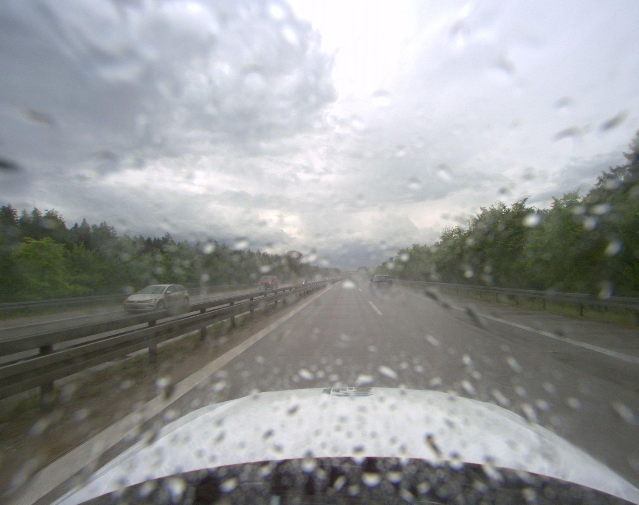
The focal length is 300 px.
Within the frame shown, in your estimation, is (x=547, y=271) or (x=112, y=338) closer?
(x=112, y=338)

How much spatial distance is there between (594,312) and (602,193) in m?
6.36

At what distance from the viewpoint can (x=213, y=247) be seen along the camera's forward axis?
4413 cm

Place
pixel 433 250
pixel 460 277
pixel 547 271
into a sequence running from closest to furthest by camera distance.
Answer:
pixel 547 271, pixel 460 277, pixel 433 250

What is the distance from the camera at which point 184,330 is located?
6.28m

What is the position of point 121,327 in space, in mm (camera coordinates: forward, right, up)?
(5079, -3140, -1198)

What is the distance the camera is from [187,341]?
311 inches

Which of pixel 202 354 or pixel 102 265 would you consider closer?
pixel 202 354

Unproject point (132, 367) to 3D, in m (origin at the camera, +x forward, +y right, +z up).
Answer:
(5.63, -3.33, -2.06)

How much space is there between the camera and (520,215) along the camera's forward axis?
19761mm

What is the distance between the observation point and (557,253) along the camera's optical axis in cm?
1425

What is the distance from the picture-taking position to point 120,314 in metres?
5.22

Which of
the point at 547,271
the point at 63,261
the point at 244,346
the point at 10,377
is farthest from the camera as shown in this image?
the point at 63,261

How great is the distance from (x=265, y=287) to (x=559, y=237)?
35.0 m

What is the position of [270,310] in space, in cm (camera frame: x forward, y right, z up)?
(1397, -219, -263)

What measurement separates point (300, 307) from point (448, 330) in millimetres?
8336

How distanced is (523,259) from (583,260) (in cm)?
449

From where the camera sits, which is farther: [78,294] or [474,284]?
[474,284]

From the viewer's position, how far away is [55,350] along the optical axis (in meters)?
3.94

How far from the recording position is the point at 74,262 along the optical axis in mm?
23043

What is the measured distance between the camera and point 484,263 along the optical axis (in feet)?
73.0

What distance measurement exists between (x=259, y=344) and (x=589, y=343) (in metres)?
7.06

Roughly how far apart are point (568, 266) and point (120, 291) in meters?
32.1
